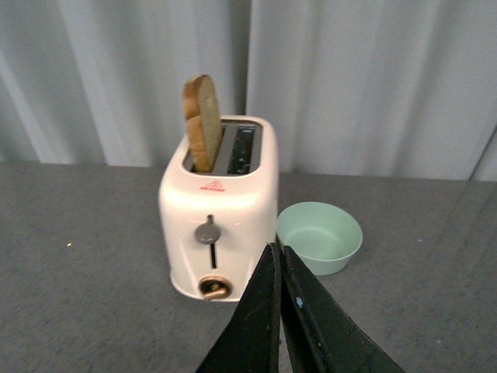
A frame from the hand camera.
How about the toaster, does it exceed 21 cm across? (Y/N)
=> N
